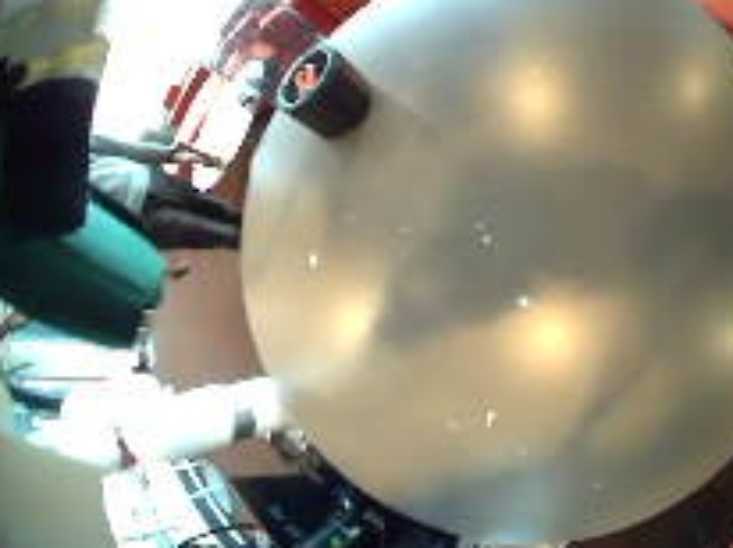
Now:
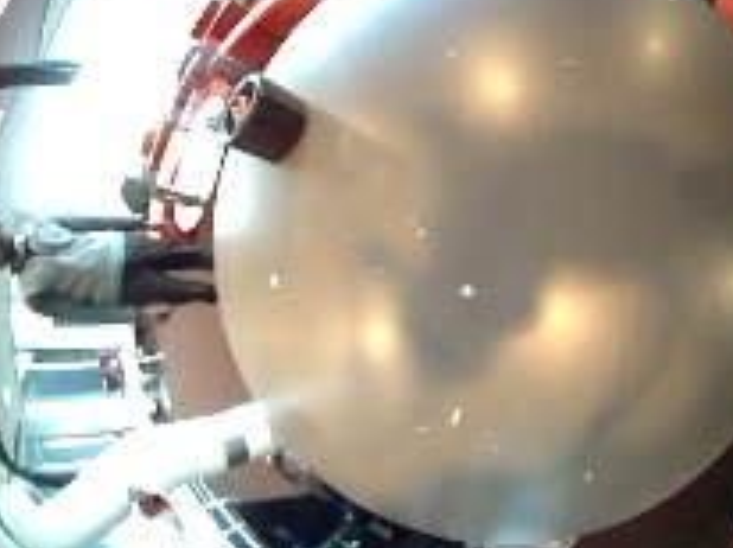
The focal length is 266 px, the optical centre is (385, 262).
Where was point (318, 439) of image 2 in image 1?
[333, 423]
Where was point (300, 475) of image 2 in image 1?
[299, 455]
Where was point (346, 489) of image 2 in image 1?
[355, 476]
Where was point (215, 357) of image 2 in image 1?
[209, 321]
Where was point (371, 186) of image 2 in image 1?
[439, 184]
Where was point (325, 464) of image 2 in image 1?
[336, 449]
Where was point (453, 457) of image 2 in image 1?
[479, 454]
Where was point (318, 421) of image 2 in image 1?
[339, 406]
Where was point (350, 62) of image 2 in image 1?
[426, 55]
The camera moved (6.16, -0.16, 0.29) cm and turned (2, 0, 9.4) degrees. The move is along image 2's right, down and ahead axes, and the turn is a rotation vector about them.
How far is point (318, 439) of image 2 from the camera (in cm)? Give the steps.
In image 1: (333, 423)
Lens distortion: too large to triangulate
Depth by eye ~ 31.7 cm
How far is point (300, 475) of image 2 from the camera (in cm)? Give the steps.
In image 1: (299, 455)
Lens distortion: too large to triangulate
Depth by eye ~ 44.5 cm
